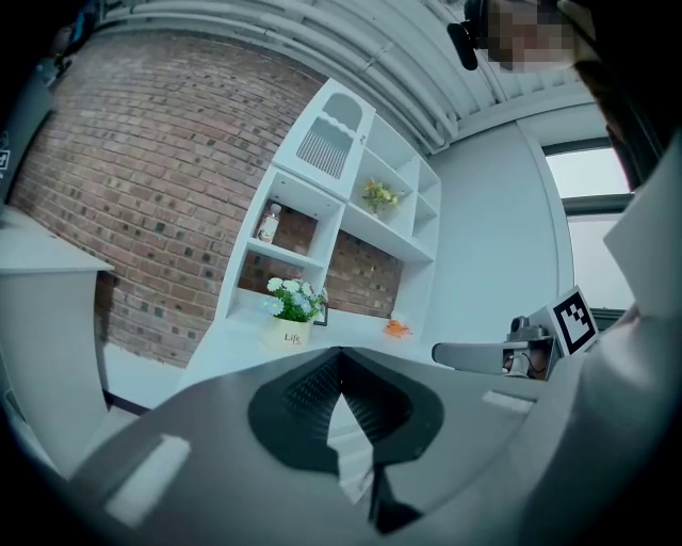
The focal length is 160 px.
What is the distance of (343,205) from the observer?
1.896ft

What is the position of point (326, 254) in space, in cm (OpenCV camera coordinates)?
(-4.8, -5.2, 55.8)

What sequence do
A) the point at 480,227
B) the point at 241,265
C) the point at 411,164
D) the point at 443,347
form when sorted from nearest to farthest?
the point at 443,347 < the point at 241,265 < the point at 411,164 < the point at 480,227

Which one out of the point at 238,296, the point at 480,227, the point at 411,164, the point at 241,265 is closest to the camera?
the point at 241,265

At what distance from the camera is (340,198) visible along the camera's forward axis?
565 millimetres

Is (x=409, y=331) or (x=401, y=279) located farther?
(x=401, y=279)

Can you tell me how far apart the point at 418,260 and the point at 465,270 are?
0.394 meters

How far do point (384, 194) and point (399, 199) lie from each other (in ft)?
0.472

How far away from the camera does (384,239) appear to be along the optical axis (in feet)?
2.748

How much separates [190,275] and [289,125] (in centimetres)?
95.8

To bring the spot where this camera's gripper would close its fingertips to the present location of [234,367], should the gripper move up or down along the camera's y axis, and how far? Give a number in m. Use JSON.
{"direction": "down", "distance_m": 0.116}

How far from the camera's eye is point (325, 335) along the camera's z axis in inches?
23.61

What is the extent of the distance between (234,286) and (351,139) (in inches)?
28.83

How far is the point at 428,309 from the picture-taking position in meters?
0.932

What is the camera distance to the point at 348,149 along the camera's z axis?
0.577 meters

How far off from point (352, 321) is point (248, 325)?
585 millimetres

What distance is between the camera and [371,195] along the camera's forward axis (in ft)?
2.682

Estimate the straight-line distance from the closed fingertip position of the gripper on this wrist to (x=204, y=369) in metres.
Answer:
0.252

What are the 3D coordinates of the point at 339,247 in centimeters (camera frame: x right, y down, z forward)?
(-0.6, -12.5, 93.4)

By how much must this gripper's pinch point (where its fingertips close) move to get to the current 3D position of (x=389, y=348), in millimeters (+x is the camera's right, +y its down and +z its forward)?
(201, 283, 520)

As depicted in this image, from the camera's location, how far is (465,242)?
1070mm

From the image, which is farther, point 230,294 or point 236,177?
point 236,177

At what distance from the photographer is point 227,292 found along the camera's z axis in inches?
15.32

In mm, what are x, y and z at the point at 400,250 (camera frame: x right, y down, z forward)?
(353, -114, 916)

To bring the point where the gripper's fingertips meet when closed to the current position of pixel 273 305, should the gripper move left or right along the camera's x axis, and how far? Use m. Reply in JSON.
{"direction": "left", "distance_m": 0.152}

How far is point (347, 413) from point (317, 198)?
618 mm

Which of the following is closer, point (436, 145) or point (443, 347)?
point (443, 347)
